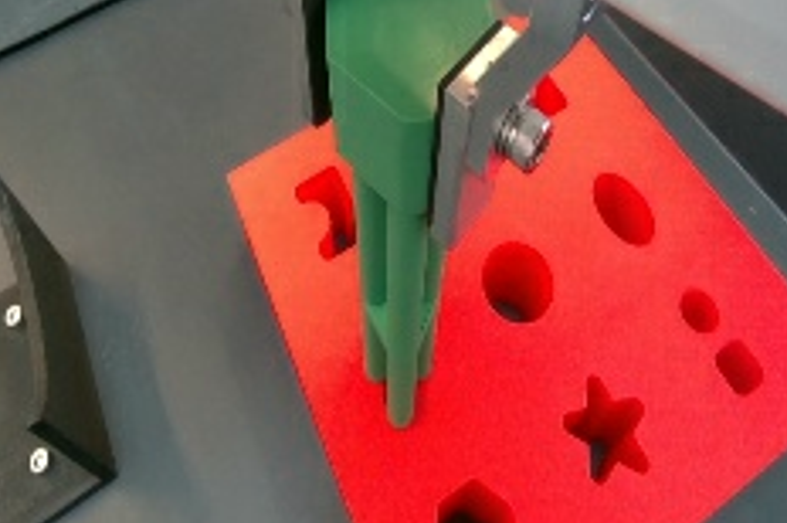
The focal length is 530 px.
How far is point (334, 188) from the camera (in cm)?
30.2
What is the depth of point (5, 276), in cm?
33.4
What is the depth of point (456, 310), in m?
0.257
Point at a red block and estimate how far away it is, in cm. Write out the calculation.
Pixel: (619, 358)
Edges: (322, 442), (776, 270)
Size in the image = √((776 − 322)² + (442 − 270)²) = 485 px
Actual size ≈ 23.0 cm
Depth = focal length × actual size / size in the image = 530 × 23.0 / 485 = 25.1 cm
